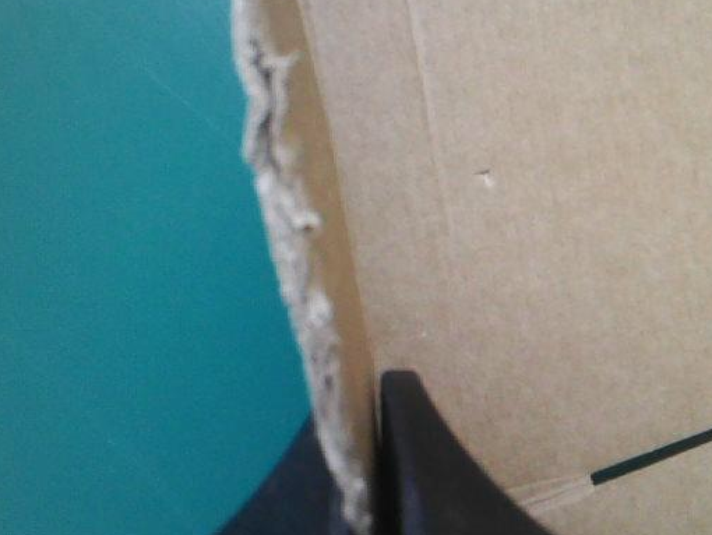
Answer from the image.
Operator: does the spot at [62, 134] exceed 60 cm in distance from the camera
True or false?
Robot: false
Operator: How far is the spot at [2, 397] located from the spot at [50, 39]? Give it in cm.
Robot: Between the spot at [2, 397] and the spot at [50, 39], the distance is 17.9 cm.
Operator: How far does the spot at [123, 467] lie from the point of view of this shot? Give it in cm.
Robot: From the look of it, the spot at [123, 467] is 34.2 cm from the camera.
